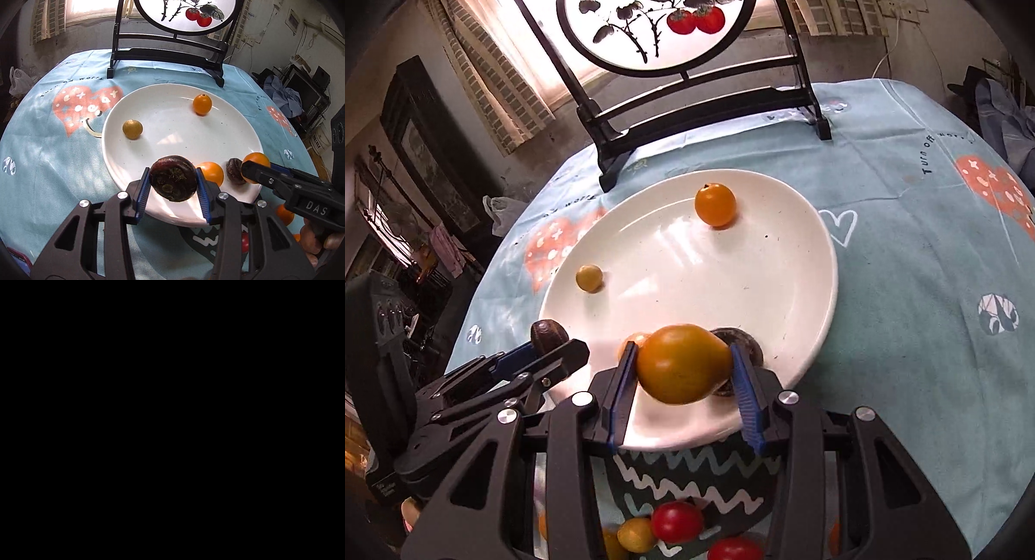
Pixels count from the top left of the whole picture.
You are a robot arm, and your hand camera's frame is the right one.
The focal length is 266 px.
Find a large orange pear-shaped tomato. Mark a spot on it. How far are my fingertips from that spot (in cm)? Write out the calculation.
Where the fingertips would meet: at (689, 354), depth ≈ 12.9 cm
Large orange pear-shaped tomato: at (684, 364), depth ≈ 10.1 cm
Forward = object depth − fingertip depth = 10.1 − 12.9 = -2.8 cm
Right of the fingertips ≈ -0.2 cm
Down from the fingertips ≈ -0.4 cm
Straight-line distance = √(forward² + right² + down²) = √((-2.8)² + (-0.2)² + (-0.4)²) = 2.8 cm
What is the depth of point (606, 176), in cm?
38.8
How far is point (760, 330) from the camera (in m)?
0.17
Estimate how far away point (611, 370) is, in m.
0.10
